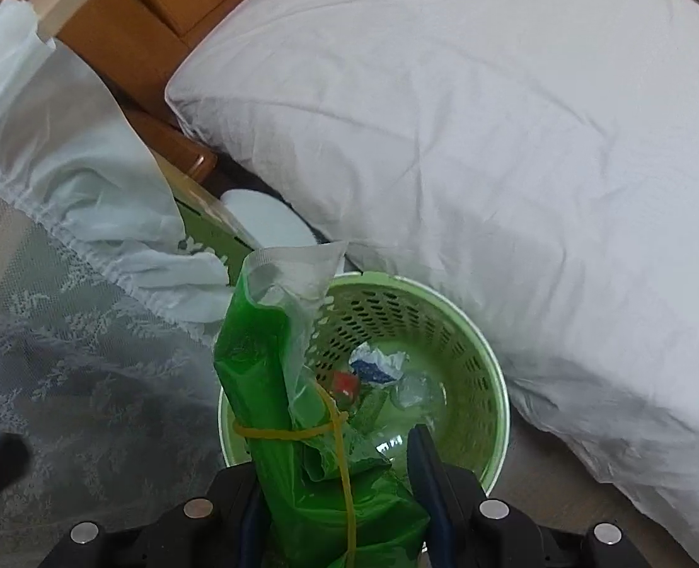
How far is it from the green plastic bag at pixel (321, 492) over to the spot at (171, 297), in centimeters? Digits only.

26.5

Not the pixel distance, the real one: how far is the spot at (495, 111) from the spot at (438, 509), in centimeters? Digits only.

42.6

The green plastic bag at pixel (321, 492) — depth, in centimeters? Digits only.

8.1

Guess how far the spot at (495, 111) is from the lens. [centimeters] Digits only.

39.0

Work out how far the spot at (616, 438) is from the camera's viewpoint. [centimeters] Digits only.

33.1

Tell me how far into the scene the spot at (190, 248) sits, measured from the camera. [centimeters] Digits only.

29.6

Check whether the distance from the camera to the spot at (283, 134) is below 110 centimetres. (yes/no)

Yes

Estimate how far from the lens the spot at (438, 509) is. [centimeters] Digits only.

7.5

